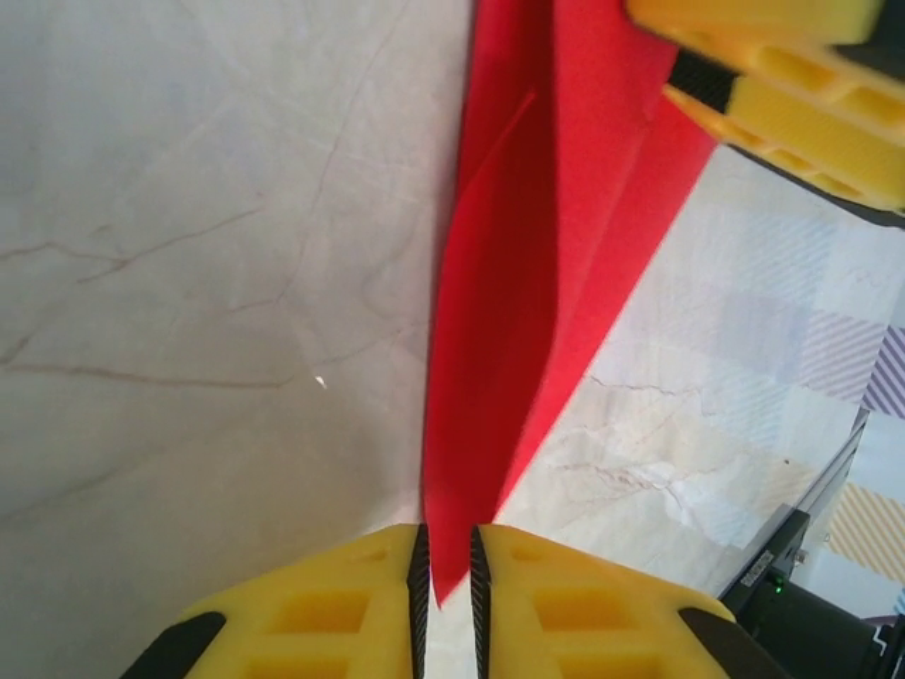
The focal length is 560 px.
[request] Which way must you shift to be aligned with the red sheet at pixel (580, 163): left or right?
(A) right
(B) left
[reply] (A) right
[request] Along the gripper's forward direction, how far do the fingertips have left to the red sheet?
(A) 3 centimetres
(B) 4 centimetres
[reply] (A) 3 centimetres
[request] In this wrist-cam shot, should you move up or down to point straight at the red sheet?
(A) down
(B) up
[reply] (B) up
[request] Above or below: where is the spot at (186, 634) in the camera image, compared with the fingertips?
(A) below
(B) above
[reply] (A) below
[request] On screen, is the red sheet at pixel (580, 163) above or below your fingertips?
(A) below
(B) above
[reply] (B) above
